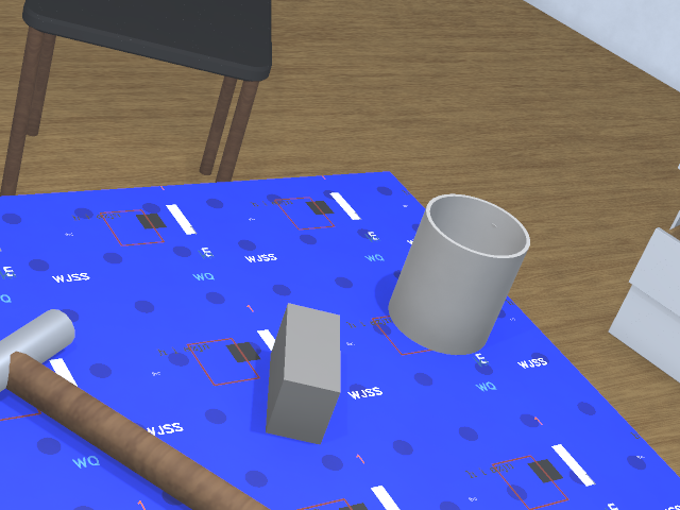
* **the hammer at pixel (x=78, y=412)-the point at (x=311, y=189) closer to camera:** the hammer at pixel (x=78, y=412)
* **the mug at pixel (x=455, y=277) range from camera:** 95.0 centimetres
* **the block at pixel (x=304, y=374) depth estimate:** 83.9 centimetres
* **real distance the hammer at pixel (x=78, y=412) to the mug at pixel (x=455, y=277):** 30.5 centimetres
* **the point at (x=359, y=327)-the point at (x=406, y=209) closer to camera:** the point at (x=359, y=327)
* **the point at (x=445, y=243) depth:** 94.3 centimetres
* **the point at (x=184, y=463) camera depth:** 77.1 centimetres
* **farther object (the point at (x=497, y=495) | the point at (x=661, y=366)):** the point at (x=661, y=366)
